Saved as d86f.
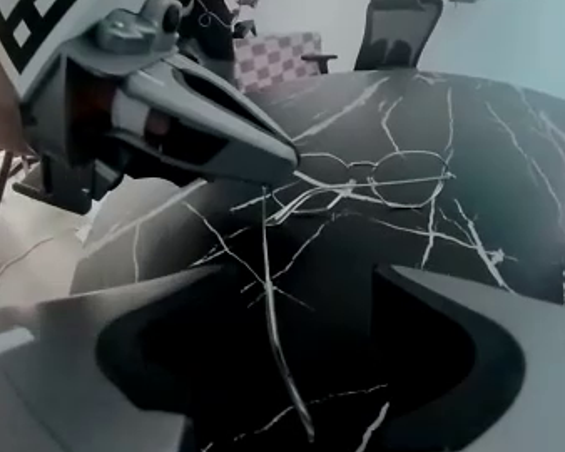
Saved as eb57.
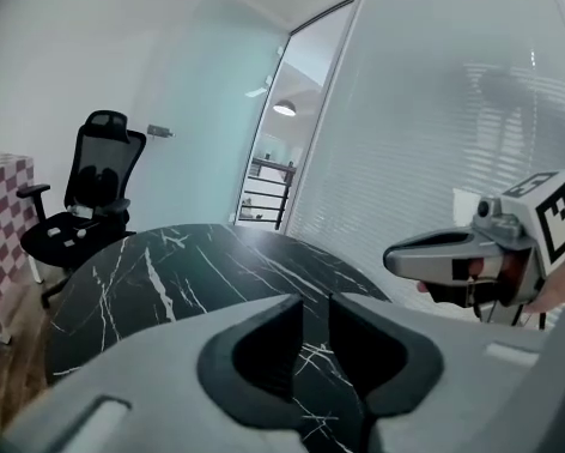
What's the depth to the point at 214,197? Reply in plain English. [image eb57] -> Its depth is about 1719 millimeters.
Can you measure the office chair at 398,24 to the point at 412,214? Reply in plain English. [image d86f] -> About 1472 millimeters.
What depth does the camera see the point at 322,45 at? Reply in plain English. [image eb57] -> 1293 millimeters.
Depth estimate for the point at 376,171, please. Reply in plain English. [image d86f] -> I'd say 220 millimeters.
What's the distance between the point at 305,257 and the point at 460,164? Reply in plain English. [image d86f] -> Straight line: 181 millimeters.
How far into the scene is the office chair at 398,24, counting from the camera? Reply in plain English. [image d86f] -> I'd estimate 1004 millimeters.
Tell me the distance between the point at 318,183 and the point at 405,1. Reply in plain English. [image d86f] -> It's about 1458 millimeters.
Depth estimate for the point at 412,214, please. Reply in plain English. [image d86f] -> It's 175 millimeters away.
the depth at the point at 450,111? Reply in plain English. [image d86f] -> That's 302 millimeters.
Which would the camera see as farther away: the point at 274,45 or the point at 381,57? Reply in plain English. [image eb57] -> It's the point at 274,45.
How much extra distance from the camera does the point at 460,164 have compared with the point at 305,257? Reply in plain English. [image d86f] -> It's 45 millimeters deeper.
